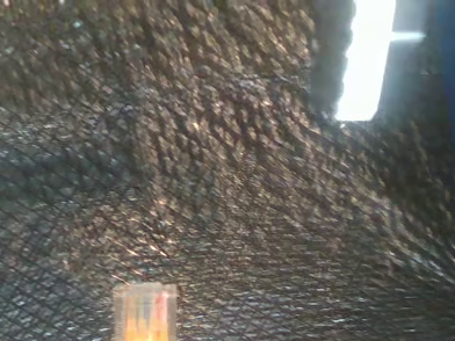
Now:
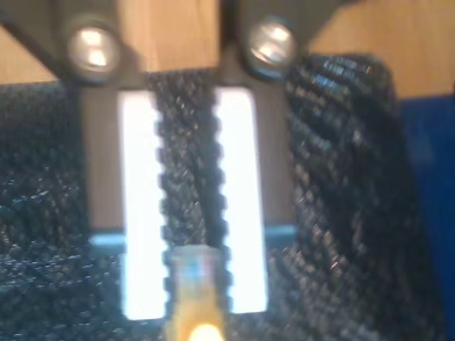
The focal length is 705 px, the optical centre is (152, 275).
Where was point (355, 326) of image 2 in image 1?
[366, 192]
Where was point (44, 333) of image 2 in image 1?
[23, 213]
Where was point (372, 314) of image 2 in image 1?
[383, 179]
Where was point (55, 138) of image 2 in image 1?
out of view
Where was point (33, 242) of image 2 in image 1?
[3, 110]
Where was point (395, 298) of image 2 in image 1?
[410, 159]
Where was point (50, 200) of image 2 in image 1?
[19, 58]
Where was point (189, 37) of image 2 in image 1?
out of view
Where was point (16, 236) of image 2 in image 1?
out of view
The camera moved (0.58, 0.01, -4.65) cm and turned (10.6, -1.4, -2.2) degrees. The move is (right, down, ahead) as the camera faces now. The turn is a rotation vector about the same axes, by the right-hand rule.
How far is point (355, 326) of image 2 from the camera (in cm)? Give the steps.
Same point in image 1: (366, 192)
Lens distortion: small
Without the rotation = (366, 192) rotated by (-10.6, 1.4, 2.2) degrees = (385, 331)
Parallax in x = 385 - 355 = 30 px
Pixels from centre = 385 - 152 = 233 px
Depth = (focal length * move right - pixels from centre * move ahead) / parallax = (705 * 0.58 - 233 * (-4.65)) / 30 = (408.9 - (-1083.45)) / 30 = 1492.35 / 30 = 49.7 cm
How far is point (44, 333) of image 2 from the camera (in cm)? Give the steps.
Same point in image 1: (23, 213)
Lens distortion: small
Without the rotation = (23, 213) rotated by (-10.6, 1.4, 2.2) degrees = (41, 339)
Parallax in y = 339 - 333 = 6 px, too small to triangulate
Depth by eye ~ 47.0 cm
